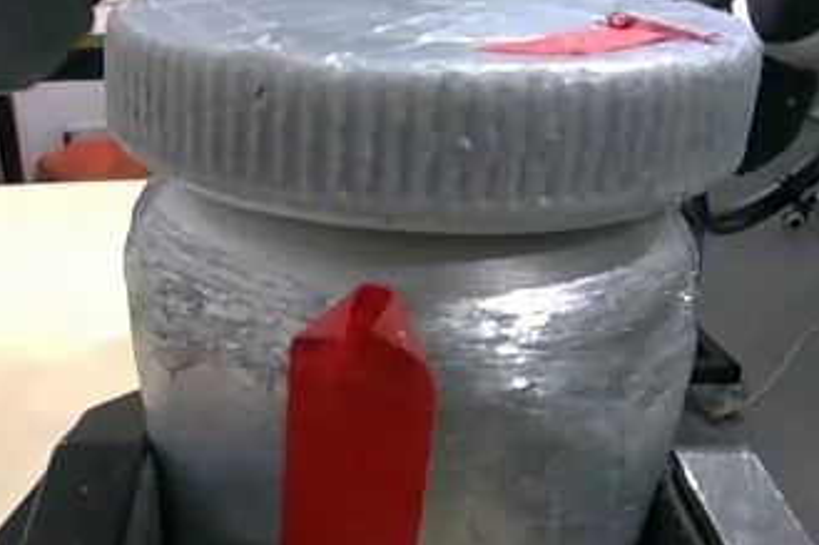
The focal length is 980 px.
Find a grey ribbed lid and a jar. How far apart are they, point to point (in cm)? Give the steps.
Grey ribbed lid: at (332, 95), depth ≈ 5.8 cm
Jar: at (414, 133), depth ≈ 5.8 cm
Offset in the image plane ≈ 0.5 cm
Depth offset = 5.8 - 5.8 = 0.0 cm
Distance = √(offset in the image plane² + depth offset²) = √(0.5² + 0.0²) = 0.5 cm
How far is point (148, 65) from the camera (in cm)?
6.5
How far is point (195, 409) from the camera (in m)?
0.07
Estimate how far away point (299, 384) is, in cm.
6.3
